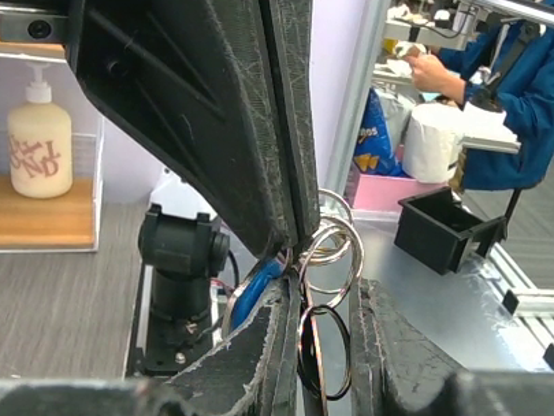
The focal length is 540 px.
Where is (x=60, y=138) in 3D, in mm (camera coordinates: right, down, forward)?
(-294, -94, 776)

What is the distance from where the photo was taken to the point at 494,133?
1353 millimetres

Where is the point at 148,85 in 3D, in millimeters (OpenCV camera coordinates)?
(-36, -35, 159)

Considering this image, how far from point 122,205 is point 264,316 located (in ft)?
2.510

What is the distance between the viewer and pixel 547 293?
758mm

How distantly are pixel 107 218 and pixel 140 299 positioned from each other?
7.57 inches

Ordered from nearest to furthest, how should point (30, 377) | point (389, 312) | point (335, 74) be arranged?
point (389, 312), point (30, 377), point (335, 74)

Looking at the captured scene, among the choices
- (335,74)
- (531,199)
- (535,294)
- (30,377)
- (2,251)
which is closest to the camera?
(30,377)

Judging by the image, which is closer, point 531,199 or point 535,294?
point 535,294

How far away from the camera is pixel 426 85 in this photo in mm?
960

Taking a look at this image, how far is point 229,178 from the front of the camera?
138mm

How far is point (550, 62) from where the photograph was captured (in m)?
1.219

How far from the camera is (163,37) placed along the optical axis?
147mm

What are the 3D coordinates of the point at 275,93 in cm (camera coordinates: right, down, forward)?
(0.0, -2.7, 13.0)

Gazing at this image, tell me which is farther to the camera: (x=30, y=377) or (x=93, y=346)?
(x=93, y=346)

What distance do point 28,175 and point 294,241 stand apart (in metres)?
0.733

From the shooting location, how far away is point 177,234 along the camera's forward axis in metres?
0.538

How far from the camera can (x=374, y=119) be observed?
2.897 ft

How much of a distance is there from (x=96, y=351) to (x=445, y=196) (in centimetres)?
58.6

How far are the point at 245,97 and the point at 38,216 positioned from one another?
70.5 cm

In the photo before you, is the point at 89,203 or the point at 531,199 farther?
the point at 531,199

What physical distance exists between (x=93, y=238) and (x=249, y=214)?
2.108 ft

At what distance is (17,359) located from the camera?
0.549 metres
